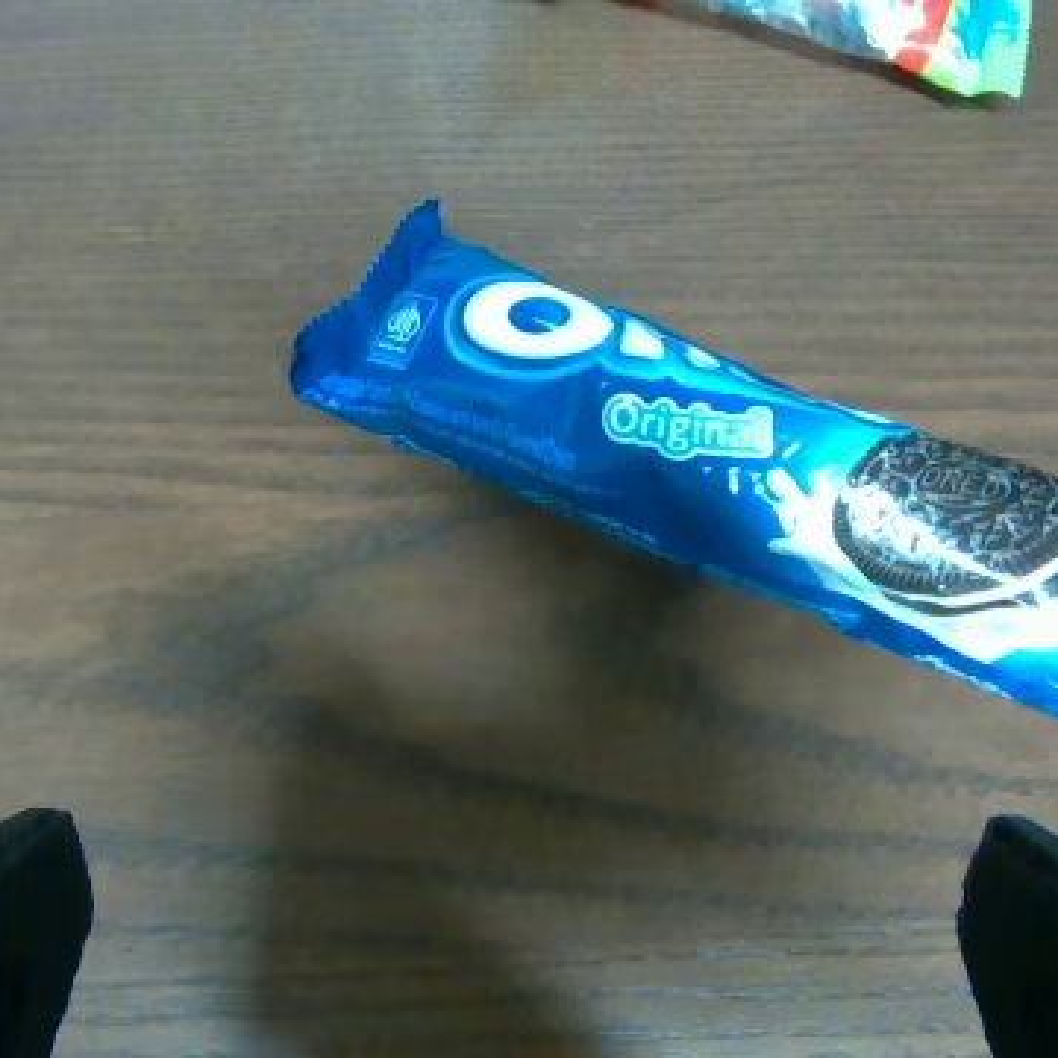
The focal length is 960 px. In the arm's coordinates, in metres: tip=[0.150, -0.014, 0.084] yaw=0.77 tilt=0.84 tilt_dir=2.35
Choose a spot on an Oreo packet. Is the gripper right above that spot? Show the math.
Oreo packet: at (974, 562)
Spot straight below the gripper: (517, 894)
Offset right in the image ≈ 0.080 m
Offset up in the image ≈ 0.054 m
Image right, in the arm's axes = (cos(yaw), sin(yaw)) = (cos(0.77), sin(0.77)) = (0.718, 0.696)
Image up, in the arm's axes = (-sin(yaw), cos(yaw)) = (-0.696, 0.718)
Move = offset right × image right + offset up × image up = 0.080 × (0.718, 0.696) + 0.054 × (-0.696, 0.718) = (0.020, 0.094) m
Target = tip + move = (0.150, -0.014) + (0.020, 0.094) = (0.170, 0.080) m
Distance to move = √(0.020² + 0.094²) = 0.096 m
Lined up (within 0.02 m)? 0.096 ≥ 0.02, so no
